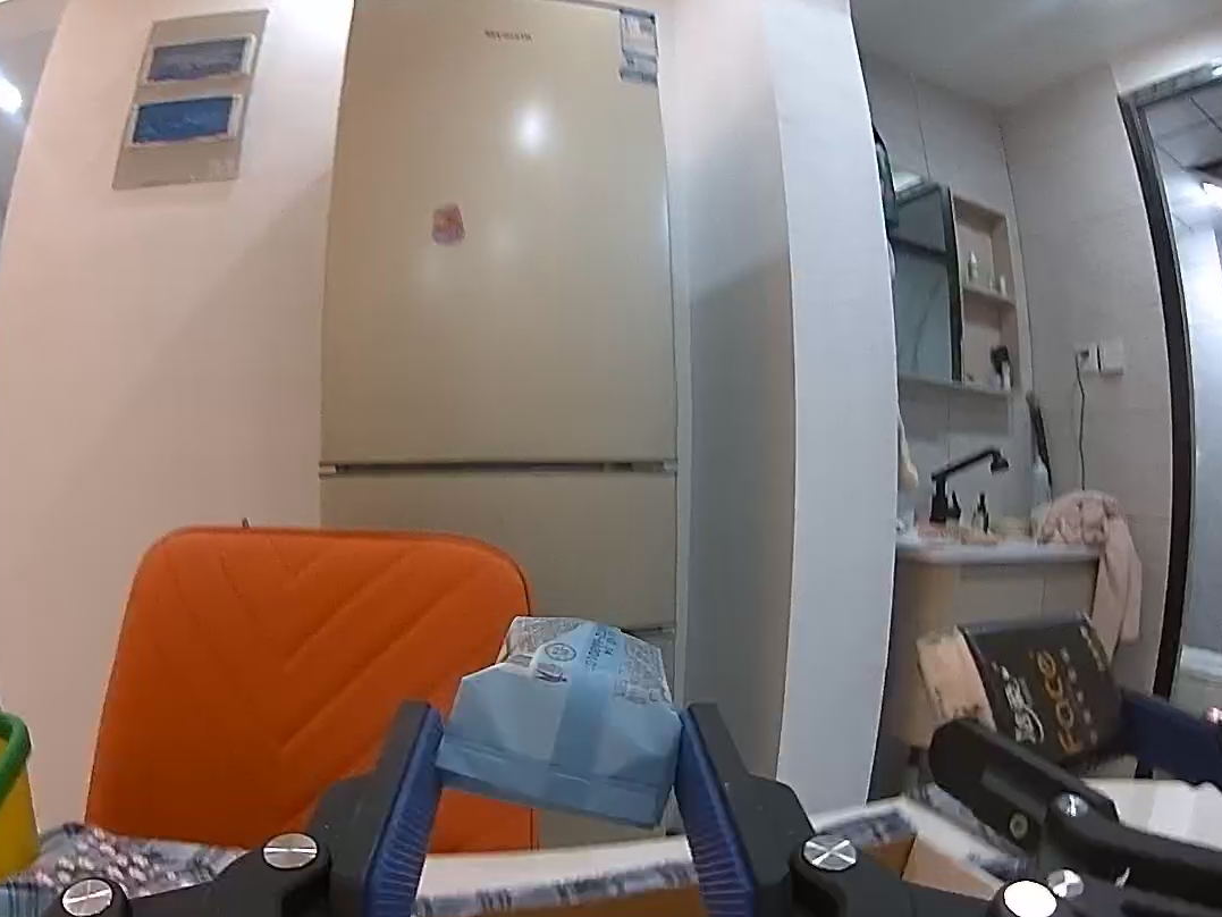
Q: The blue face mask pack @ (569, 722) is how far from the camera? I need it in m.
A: 0.11 m
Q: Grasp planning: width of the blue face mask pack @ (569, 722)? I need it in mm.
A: 37 mm
